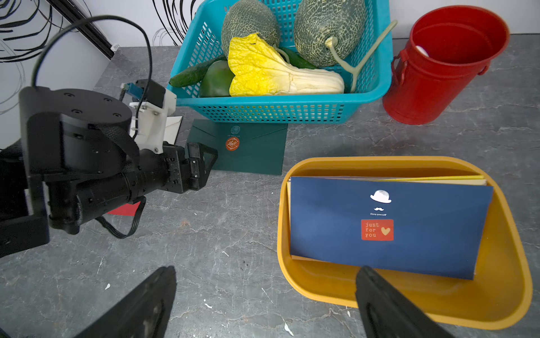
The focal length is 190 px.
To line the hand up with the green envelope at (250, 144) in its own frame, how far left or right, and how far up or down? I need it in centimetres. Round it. Left 3 cm, down 4 cm
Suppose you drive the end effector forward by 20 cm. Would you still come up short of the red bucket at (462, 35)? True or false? True
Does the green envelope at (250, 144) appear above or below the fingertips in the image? Above
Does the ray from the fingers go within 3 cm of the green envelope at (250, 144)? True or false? False
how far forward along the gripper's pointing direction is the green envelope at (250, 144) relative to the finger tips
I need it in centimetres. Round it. Around 30 cm
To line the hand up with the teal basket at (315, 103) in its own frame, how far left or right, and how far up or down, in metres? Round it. Right 0.07 m, up 0.05 m
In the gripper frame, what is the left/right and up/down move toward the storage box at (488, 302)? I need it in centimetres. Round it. Right 24 cm, down 12 cm
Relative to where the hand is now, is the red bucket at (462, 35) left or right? Right
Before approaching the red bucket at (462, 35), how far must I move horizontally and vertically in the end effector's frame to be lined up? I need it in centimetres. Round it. Right 27 cm, up 12 cm
